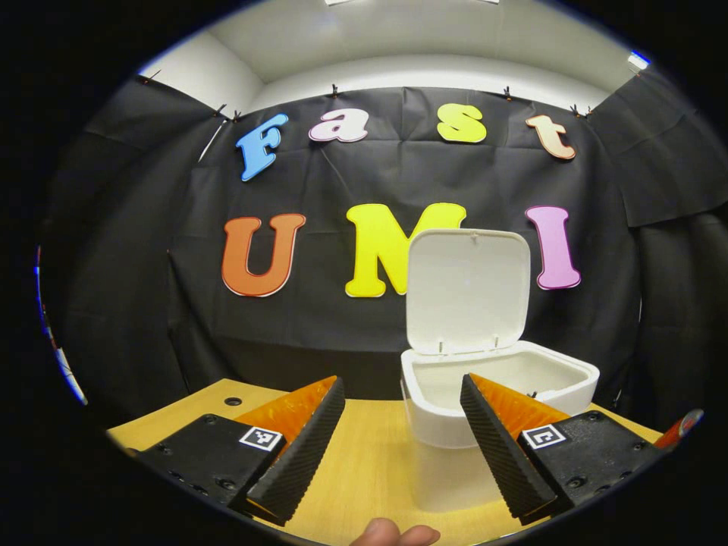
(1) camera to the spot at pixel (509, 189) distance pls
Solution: Around 61.1 cm
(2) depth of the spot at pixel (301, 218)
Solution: Around 70.5 cm
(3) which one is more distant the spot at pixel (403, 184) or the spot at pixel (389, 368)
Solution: The spot at pixel (403, 184)
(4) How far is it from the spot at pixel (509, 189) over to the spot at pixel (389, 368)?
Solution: Around 69.4 cm
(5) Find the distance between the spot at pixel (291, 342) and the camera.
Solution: Around 62.2 cm
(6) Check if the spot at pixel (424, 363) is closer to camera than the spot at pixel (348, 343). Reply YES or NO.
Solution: YES
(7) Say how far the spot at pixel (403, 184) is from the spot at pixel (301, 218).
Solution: Around 32.5 cm
